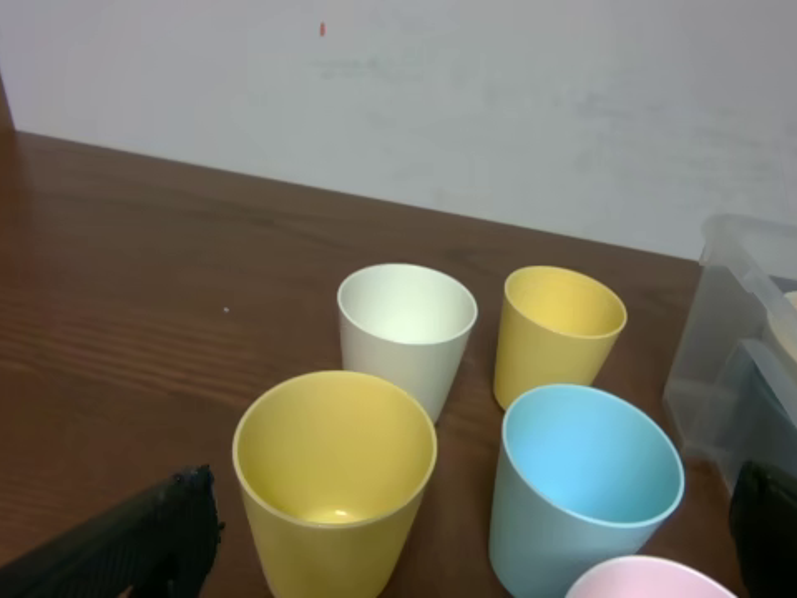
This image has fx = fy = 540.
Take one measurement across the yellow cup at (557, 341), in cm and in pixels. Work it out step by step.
Real size ≈ 6.6 cm
Opposite edges: (498, 333), (610, 348)
Size in pixels = √((610 - 498)² + (348 - 333)²) = 113 px
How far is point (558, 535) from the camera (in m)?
0.209
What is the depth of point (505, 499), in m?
0.233
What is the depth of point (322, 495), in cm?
26.2
